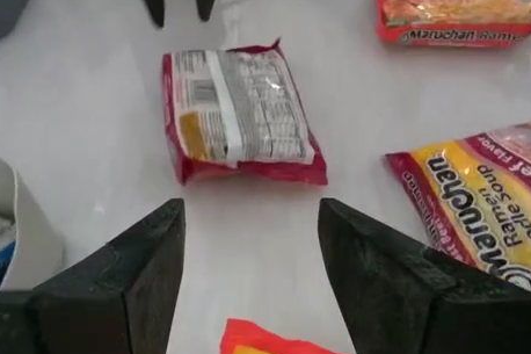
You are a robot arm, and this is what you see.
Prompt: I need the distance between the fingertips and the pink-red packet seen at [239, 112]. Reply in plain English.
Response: From the end effector fingertips to the pink-red packet seen at [239, 112] it is 16.5 centimeters.

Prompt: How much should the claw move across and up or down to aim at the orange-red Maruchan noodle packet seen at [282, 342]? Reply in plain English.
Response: To face the orange-red Maruchan noodle packet seen at [282, 342] head-on, the hand should translate 2.1 centimeters to the right and 10.2 centimeters down.

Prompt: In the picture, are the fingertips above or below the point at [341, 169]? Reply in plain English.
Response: The fingertips appear below the point at [341, 169] in the picture.

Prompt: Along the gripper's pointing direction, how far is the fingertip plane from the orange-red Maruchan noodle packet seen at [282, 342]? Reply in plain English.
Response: Measured along the approach axis, the fingertips are short of the orange-red Maruchan noodle packet seen at [282, 342] by 5.3 centimeters.

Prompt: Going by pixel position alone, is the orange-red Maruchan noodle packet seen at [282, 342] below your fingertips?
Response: Yes.

